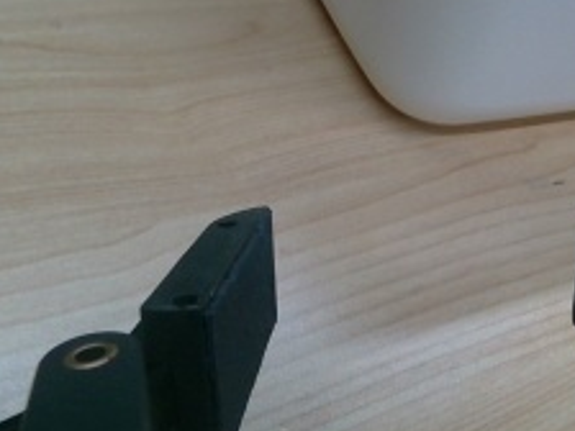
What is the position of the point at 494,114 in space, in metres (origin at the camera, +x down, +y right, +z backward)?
(-0.041, 0.082, -0.213)

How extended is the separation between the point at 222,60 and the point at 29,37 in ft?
0.229

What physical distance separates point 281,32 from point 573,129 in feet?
0.452

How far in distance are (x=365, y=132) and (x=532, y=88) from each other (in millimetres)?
67

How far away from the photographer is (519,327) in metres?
0.173

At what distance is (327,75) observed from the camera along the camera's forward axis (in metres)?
0.235

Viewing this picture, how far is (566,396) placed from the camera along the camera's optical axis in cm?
16.0

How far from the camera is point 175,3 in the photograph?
0.249 metres

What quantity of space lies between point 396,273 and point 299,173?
51 millimetres

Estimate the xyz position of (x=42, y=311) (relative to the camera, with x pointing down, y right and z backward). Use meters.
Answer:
(0.026, -0.065, -0.161)

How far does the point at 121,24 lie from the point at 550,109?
0.179m

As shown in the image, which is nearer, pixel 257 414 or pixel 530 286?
pixel 257 414

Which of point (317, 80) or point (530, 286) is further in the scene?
point (317, 80)

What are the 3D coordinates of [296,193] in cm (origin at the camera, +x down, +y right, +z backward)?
(-0.8, 0.4, -19.5)

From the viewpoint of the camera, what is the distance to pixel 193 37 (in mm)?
238

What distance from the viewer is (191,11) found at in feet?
0.812

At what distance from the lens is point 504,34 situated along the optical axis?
0.576ft

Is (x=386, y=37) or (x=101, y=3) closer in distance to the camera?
(x=386, y=37)

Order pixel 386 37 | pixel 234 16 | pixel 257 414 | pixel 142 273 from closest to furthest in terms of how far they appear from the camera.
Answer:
pixel 257 414 < pixel 142 273 < pixel 386 37 < pixel 234 16

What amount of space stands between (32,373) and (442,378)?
4.34 inches

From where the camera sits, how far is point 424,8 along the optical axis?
177mm

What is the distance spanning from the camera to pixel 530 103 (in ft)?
0.699

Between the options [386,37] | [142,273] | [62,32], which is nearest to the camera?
[142,273]
